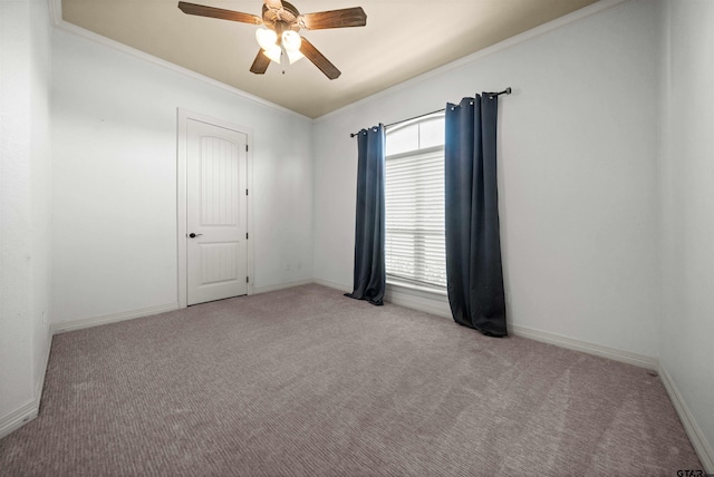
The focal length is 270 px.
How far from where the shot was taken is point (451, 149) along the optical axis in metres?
2.93

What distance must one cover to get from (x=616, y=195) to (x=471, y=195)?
3.58ft

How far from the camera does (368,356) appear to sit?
2203 millimetres

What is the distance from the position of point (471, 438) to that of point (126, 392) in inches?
79.6

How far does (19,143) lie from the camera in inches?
54.3

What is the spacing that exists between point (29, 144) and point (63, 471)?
1.59 m

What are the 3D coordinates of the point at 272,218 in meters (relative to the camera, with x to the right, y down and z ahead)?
(-1.34, -0.31, 4.31)

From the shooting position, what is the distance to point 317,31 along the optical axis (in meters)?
2.53

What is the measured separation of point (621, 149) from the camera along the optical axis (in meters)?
2.10

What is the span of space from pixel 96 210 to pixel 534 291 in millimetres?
4348

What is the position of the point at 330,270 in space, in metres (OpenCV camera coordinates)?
(-0.44, 0.54, 4.55)

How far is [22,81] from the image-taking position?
1396 millimetres

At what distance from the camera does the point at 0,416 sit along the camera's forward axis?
1289 mm

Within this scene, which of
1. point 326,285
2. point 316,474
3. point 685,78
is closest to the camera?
point 316,474

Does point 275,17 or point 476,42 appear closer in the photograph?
point 275,17

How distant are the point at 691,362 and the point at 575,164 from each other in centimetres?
155

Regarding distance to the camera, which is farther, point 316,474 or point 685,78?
point 685,78

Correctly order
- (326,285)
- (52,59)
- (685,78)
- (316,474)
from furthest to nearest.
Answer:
1. (326,285)
2. (52,59)
3. (685,78)
4. (316,474)

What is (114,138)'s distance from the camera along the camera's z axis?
9.24ft

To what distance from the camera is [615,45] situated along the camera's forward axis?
6.97 feet

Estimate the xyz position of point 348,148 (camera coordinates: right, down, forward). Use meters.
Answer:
(-0.13, -1.40, 4.23)

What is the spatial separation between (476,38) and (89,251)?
14.3 ft

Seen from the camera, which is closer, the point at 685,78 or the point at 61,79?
the point at 685,78
